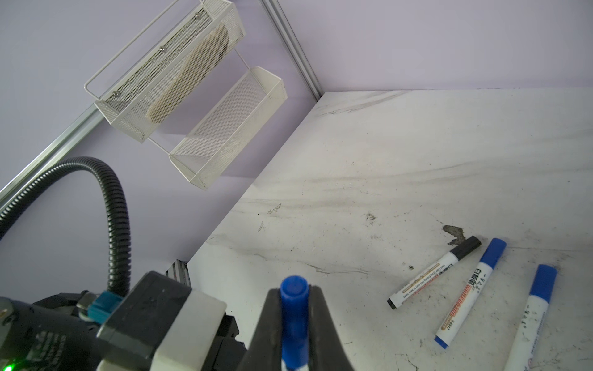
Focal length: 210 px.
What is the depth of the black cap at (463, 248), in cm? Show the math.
Physical size: about 3.3 cm
Endpoints: (455, 255), (477, 239)
Size in pixels = sqrt((477 - 455)^2 + (255 - 239)^2) = 27 px
Distance from the camera = focal length * physical size / size in pixels = 210 * 3.3 / 27 = 25.7 cm
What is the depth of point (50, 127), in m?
0.438
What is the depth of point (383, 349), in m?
0.265
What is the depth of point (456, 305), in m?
0.239
